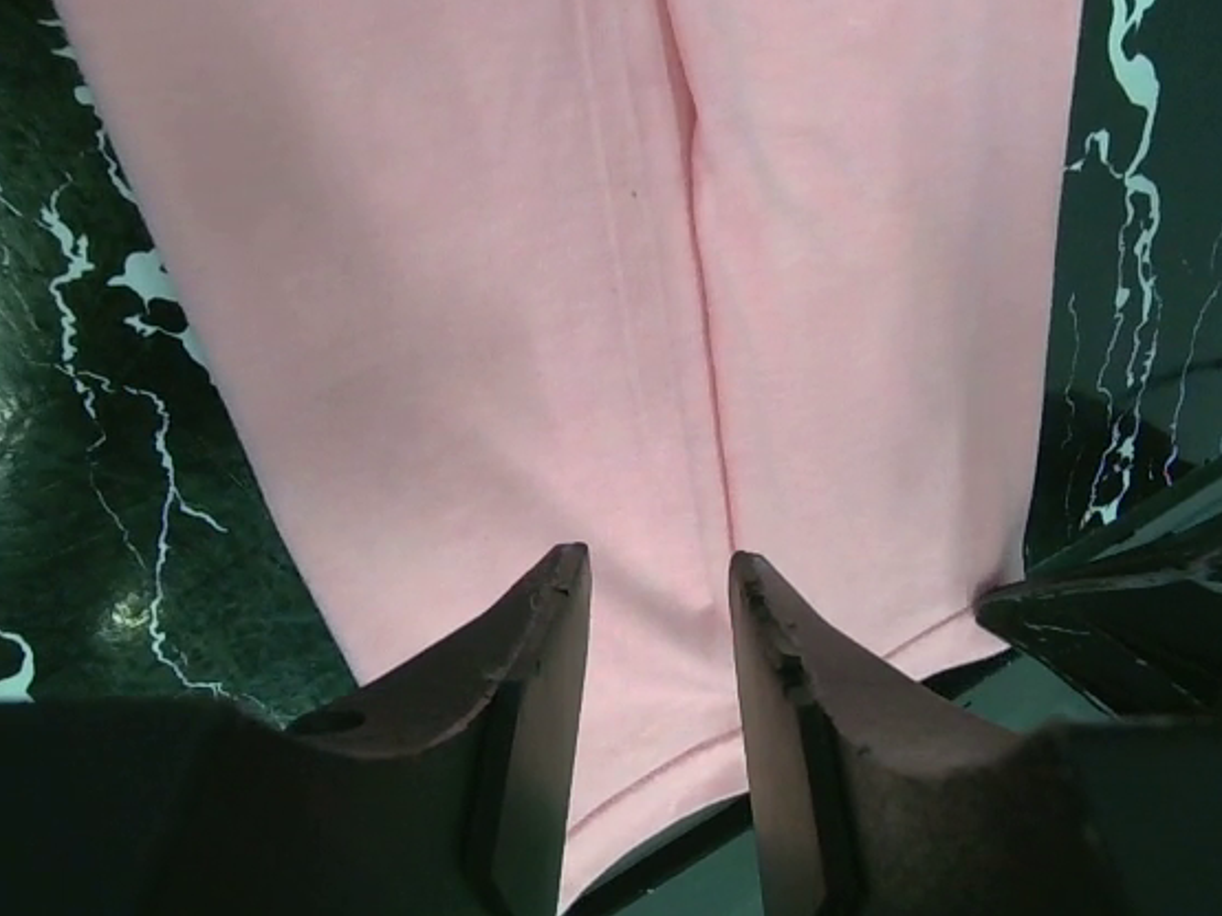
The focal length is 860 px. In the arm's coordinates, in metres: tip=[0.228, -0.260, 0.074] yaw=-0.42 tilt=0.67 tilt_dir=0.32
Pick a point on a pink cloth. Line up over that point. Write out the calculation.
Pink cloth: pixel (626, 238)
Where the gripper would land: (527, 444)
Error right in the picture ≈ 0.024 m
Error up in the picture ≈ 0.045 m
Picture right, in the arm's axes = (cos(yaw), sin(yaw)) = (cos(-0.42), sin(-0.42)) = (0.913, -0.408)
Picture up, in the arm's axes = (-sin(yaw), cos(yaw)) = (0.408, 0.913)
Move = error right × picture right + error up × picture up = 0.024 × (0.913, -0.408) + 0.045 × (0.408, 0.913) = (0.040, 0.031) m
New position = tip + move = (0.228, -0.260) + (0.040, 0.031) = (0.268, -0.229) m
Distance to move = √(0.040² + 0.031²) = 0.051 m
Lined up to begin with (within 0.02 m)? 0.051 ≥ 0.02, so no
